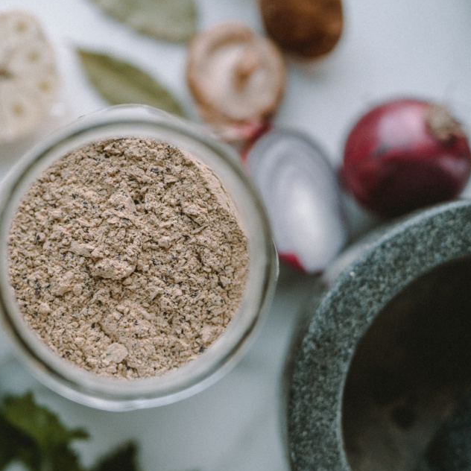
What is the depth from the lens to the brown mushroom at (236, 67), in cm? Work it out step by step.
Edges: (234, 22), (234, 124)
True span across the line of sight ≈ 4.2 cm
Span in the image = 124 - 22 = 102 px
Focal length ≈ 1100 px
Distance from the camera = focal length · true span / span in the image = 1100 · 4.2 / 102 = 45.3 cm
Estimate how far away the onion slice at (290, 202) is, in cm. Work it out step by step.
Edges: (270, 129), (322, 270)
True span across the line of sight ≈ 6.2 cm
Span in the image = √((322 - 270)² + (270 - 129)²) = 150 px
Distance from the camera = focal length · true span / span in the image = 1100 · 6.2 / 150 = 45.5 cm
